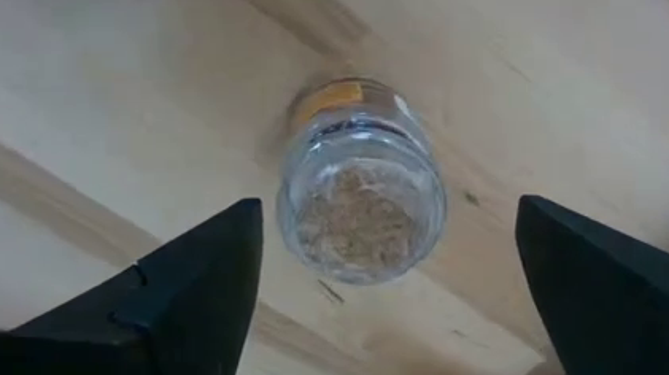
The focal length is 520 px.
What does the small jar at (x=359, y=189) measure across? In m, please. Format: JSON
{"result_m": 0.04}

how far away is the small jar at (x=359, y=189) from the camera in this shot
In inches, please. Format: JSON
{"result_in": 4}

